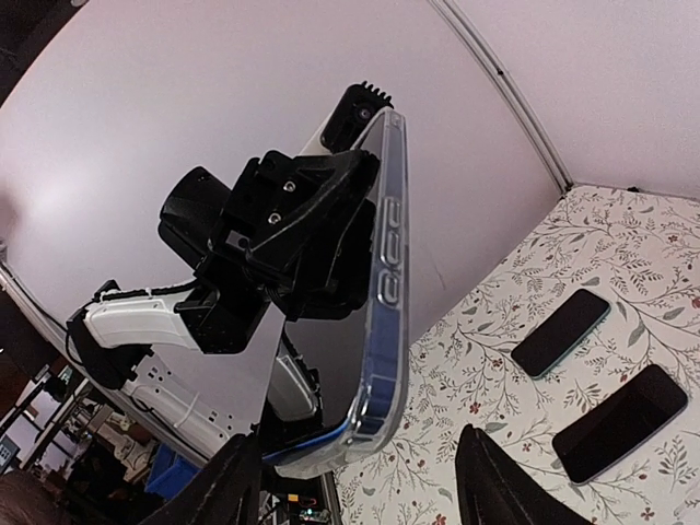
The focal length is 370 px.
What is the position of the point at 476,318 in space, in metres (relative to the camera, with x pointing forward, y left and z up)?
(0.610, -0.212, -0.098)

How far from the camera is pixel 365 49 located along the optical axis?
603mm

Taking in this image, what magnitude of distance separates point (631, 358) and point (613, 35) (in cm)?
43.0

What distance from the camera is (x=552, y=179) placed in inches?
28.86

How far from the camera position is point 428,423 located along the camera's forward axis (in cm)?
50.0

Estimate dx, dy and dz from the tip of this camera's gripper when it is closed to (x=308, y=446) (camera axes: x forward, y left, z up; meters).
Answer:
(-0.009, 0.012, 0.006)

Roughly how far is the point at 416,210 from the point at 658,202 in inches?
17.42

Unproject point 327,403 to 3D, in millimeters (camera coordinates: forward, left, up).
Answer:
(86, 6, -34)

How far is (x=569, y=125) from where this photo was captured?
0.595 m

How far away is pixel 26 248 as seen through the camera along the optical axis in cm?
56.0

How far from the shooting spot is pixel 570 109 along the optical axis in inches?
22.18

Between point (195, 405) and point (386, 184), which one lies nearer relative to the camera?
point (386, 184)

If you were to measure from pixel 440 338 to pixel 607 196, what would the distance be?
1.342 feet

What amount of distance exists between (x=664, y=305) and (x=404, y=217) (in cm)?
43.7

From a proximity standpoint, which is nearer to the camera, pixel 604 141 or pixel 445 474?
pixel 445 474

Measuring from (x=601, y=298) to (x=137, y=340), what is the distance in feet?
1.901

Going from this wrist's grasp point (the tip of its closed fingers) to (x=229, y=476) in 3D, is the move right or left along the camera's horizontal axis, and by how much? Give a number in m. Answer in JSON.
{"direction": "left", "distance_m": 0.030}

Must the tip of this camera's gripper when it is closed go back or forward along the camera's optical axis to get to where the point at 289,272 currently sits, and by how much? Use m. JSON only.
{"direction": "forward", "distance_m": 0.103}

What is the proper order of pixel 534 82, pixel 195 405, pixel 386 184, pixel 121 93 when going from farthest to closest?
pixel 534 82 → pixel 121 93 → pixel 195 405 → pixel 386 184

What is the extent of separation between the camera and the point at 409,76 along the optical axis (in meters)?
0.629

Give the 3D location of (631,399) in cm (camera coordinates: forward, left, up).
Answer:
(29.4, -29.1, -14.4)

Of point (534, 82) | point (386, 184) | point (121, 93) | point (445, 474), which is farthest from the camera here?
point (534, 82)

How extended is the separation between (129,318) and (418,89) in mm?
601

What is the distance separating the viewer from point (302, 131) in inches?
24.44

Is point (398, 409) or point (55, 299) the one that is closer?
point (398, 409)

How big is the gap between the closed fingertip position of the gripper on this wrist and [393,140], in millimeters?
111

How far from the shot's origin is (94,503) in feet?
7.714
